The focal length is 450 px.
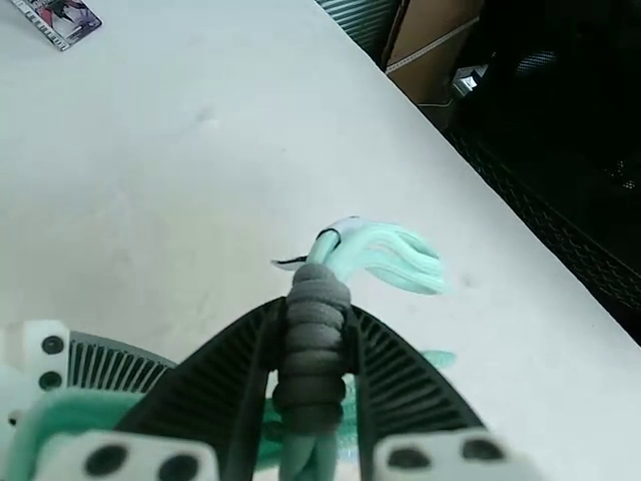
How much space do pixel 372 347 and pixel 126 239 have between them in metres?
0.269

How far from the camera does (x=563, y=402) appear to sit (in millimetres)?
380

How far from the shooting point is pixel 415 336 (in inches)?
14.33

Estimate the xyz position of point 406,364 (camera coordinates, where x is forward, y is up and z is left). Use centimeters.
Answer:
(10.7, -2.9, -1.8)

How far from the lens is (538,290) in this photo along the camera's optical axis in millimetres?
416

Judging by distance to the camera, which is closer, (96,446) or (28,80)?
(96,446)

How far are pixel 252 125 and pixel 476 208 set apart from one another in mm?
223

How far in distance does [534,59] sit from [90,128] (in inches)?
18.46

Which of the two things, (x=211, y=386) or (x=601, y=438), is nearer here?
(x=211, y=386)

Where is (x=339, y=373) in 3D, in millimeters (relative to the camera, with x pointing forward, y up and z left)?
(122, -36, -2)

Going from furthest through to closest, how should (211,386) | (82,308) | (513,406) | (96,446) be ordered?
1. (513,406)
2. (82,308)
3. (211,386)
4. (96,446)

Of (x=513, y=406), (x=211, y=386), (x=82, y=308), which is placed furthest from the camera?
(x=513, y=406)

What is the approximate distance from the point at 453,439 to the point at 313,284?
0.190ft

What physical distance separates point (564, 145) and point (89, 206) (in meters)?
0.511

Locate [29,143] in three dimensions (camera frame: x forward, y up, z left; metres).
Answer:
(0.339, 0.073, 0.225)

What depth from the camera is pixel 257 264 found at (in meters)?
0.350

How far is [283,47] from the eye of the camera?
447 millimetres

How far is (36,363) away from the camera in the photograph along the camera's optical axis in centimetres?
13.1

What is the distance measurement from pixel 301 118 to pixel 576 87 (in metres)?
0.306

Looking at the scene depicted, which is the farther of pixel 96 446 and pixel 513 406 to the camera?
pixel 513 406

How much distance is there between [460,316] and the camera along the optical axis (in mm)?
383

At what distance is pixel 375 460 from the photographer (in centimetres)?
7.9

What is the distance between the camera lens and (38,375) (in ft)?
0.428
